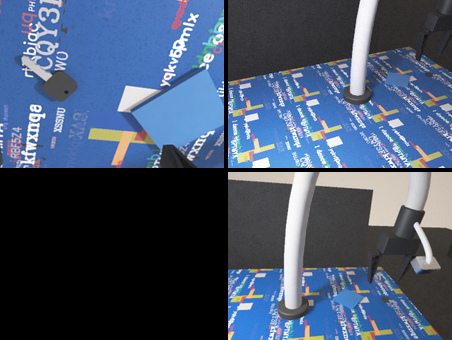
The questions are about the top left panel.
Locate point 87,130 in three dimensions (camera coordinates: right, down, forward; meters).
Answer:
(-0.025, 0.047, 0.236)

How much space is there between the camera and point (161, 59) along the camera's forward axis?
209 millimetres

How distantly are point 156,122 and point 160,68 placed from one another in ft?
0.190

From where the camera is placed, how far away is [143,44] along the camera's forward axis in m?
0.198

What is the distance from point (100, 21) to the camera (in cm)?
18.1

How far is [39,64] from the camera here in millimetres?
190

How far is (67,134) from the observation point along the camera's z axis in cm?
23.3

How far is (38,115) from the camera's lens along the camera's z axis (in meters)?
0.215

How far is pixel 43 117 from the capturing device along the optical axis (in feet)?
0.713

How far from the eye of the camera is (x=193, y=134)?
25.7 cm

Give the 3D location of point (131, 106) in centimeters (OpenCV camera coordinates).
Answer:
(1.8, 2.2, 23.0)

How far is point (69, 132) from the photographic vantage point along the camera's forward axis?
23.2 centimetres

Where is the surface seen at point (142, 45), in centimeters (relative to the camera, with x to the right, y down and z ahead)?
(2.5, -3.2, 19.8)
